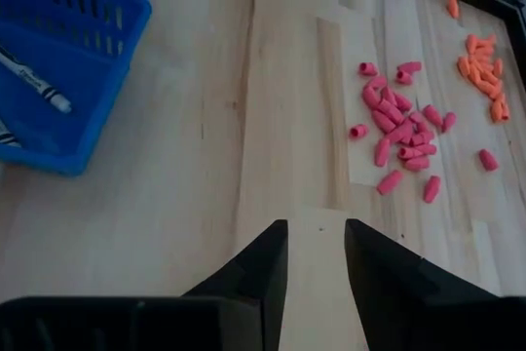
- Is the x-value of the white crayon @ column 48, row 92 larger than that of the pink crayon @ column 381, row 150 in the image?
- No
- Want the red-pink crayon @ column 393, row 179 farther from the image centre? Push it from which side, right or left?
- Left
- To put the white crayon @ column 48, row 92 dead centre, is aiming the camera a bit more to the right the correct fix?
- No
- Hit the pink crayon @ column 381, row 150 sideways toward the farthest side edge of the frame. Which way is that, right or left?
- Left
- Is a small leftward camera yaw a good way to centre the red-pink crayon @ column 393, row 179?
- No
